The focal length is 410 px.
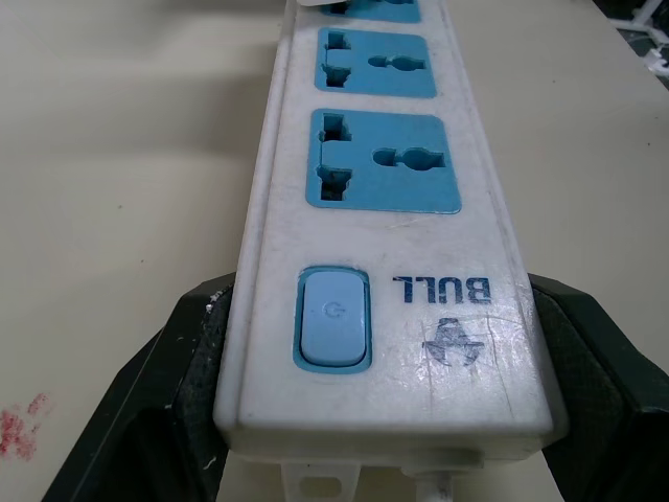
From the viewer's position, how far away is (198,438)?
0.06 m

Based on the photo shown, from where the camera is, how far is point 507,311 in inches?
2.93

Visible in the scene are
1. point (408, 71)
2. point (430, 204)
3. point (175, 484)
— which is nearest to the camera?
point (175, 484)

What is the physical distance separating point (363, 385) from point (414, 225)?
0.115 feet

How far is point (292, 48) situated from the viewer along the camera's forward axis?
124 mm

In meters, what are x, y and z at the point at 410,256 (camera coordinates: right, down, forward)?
(0.015, 0.001, 0.080)

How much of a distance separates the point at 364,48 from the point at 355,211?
6.4 cm

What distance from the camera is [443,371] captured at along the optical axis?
68mm

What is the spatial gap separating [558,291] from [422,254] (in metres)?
0.03

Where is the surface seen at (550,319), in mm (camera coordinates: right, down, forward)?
(39, 12, 74)

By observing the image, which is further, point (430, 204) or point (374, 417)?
point (430, 204)

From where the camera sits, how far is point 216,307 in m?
0.07

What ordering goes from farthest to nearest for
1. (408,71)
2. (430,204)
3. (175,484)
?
1. (408,71)
2. (430,204)
3. (175,484)

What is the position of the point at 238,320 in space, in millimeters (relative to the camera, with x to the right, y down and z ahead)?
(-17, 12, 72)

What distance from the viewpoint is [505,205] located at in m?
0.09

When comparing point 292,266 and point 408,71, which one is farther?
point 408,71

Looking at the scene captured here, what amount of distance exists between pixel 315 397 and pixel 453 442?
0.02 meters

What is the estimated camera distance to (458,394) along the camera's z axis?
0.07 m

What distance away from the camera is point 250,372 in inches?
2.61

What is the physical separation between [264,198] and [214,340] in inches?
1.32

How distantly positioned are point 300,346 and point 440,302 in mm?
26

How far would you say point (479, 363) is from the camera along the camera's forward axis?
0.07 metres

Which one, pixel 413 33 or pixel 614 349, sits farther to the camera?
pixel 413 33
